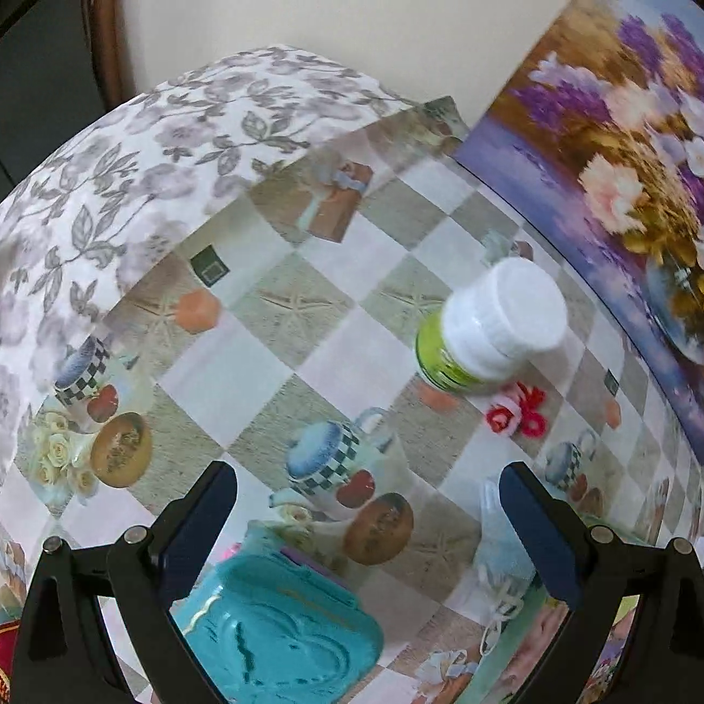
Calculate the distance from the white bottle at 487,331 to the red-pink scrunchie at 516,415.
around 9.6 centimeters
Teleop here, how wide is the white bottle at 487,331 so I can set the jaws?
around 5.4 centimeters
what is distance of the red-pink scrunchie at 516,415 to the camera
around 21.5 centimeters
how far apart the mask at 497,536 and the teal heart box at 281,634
around 16.7 centimeters
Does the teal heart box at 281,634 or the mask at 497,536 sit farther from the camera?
the mask
